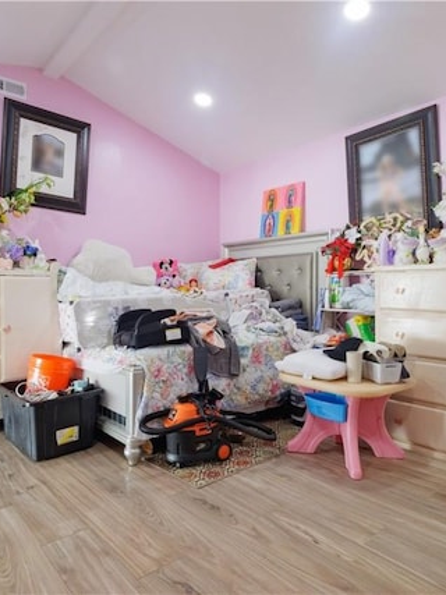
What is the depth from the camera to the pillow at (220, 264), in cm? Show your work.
Opposite edges: (209, 268), (236, 259)
Real span parallel to the image plane ≈ 27.8 cm
Apparent span = √((236 - 209)² + (268 - 259)²) = 28 px
Focal length ≈ 420 px
Depth = focal length × real span / apparent span = 420 × 27.8 / 28 = 417.0 cm
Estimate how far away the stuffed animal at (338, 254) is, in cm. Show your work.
Opposite edges: (339, 236), (339, 276)
Real span parallel to the image plane ≈ 30.9 cm
Apparent span = 276 - 236 = 40 px
Depth = focal length × real span / apparent span = 420 × 30.9 / 40 = 324.4 cm
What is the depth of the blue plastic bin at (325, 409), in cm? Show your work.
Opposite edges: (304, 402), (347, 411)
Real span parallel to the image plane ≈ 24.1 cm
Apparent span = √((347 - 304)² + (411 - 402)²) = 44 px
Depth = focal length × real span / apparent span = 420 × 24.1 / 44 = 230.0 cm
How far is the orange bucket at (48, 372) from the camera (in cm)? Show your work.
Opposite edges: (27, 370), (77, 370)
Real span parallel to the image plane ≈ 29.9 cm
Apparent span = 77 - 27 = 50 px
Depth = focal length × real span / apparent span = 420 × 29.9 / 50 = 251.2 cm
